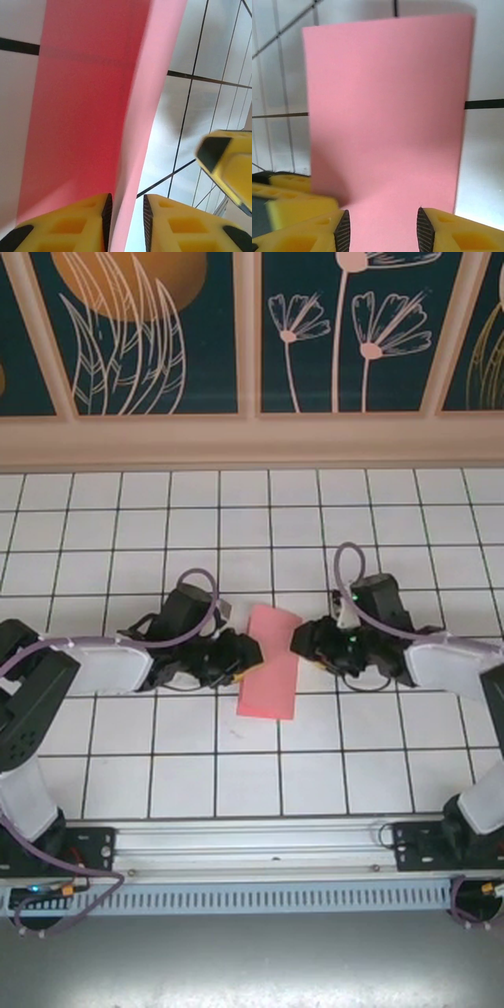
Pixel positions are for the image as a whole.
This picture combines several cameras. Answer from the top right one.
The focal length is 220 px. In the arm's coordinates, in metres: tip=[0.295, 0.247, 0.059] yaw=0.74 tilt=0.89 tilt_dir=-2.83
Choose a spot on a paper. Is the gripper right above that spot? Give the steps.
Paper: at (385, 113)
Going straight down, the gripper lands at: (447, 191)
Offset right in the picture ≈ -0.030 m
Offset up in the picture ≈ 0.044 m
Picture right, in the arm's axes = (cos(yaw), sin(yaw)) = (cos(0.74), sin(0.74)) = (0.738, 0.674)
Picture up, in the arm's axes = (-sin(yaw), cos(yaw)) = (-0.674, 0.738)
Move = offset right × picture right + offset up × picture up = -0.030 × (0.738, 0.674) + 0.044 × (-0.674, 0.738) = (-0.052, 0.012) m
Target = tip + move = (0.295, 0.247) + (-0.052, 0.012) = (0.243, 0.259) m
Length of the move = √((-0.052)² + 0.012²) = 0.053 m
Lined up (within 0.02 m)? 0.053 ≥ 0.02, so no
